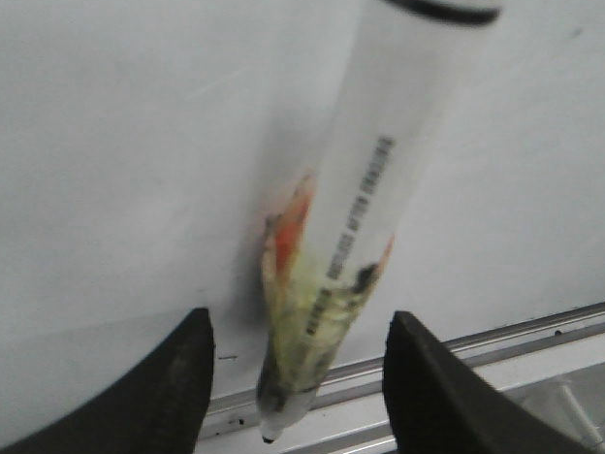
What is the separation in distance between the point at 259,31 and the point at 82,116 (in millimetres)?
31

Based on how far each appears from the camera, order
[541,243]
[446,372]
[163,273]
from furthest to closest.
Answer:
[541,243], [163,273], [446,372]

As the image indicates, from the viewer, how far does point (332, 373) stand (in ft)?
0.569

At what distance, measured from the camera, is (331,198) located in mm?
76

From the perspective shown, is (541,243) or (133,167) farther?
(541,243)

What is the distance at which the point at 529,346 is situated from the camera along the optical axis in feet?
0.631

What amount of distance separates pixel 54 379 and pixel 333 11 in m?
0.118

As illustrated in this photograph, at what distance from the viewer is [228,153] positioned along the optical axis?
9.0 centimetres

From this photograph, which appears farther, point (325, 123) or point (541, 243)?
point (541, 243)

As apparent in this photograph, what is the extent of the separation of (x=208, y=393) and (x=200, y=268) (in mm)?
28

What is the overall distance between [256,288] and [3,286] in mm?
55

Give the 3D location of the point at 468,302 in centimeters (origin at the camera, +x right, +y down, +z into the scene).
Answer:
(5.5, 2.5, 16.0)

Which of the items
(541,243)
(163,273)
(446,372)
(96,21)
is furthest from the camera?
(541,243)

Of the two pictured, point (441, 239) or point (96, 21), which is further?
point (441, 239)

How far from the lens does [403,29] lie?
56 millimetres

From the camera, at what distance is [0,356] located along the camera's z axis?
11.7 cm

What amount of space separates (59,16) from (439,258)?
4.25 inches

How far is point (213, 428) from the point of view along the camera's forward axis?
0.170 meters

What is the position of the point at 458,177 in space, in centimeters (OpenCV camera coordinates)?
(3.6, -1.2, 11.2)

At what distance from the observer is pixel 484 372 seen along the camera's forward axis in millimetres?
226

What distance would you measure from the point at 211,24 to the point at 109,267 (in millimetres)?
58

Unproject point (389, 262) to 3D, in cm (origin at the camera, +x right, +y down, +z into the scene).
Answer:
(2.4, 1.0, 13.1)

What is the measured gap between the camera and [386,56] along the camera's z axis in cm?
5.8
